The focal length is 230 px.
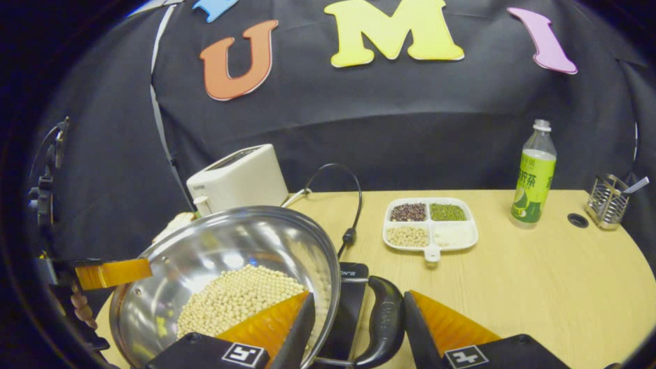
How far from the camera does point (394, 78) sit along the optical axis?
51.7 cm

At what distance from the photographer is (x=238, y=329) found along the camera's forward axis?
3.42 inches

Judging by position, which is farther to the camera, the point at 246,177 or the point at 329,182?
the point at 329,182

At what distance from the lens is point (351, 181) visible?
2.197ft

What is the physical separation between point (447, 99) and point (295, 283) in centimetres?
57.5

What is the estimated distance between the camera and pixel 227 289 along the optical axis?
0.23 meters

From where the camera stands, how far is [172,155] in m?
0.72

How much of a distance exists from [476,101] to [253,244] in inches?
24.22

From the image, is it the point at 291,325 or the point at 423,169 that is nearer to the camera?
the point at 291,325

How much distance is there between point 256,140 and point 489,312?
0.74 meters

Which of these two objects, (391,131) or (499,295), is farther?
(391,131)

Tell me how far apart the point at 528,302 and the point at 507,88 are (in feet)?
1.89

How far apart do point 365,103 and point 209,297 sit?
58.6 cm

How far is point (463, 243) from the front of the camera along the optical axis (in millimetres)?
283

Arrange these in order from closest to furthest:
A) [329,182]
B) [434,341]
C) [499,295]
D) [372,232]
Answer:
[434,341] < [499,295] < [372,232] < [329,182]

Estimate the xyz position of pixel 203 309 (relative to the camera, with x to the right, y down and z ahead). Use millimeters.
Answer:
(-161, 162, 204)

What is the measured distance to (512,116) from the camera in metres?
0.43

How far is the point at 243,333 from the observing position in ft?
0.27

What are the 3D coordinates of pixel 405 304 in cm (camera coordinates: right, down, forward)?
(4.6, 8.5, 11.5)

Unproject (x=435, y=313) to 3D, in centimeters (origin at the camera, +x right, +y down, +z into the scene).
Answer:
(5.7, 7.9, 9.2)

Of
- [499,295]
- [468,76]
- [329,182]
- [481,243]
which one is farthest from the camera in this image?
[329,182]

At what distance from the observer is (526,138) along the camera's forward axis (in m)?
0.43

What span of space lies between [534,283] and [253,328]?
1.079 ft
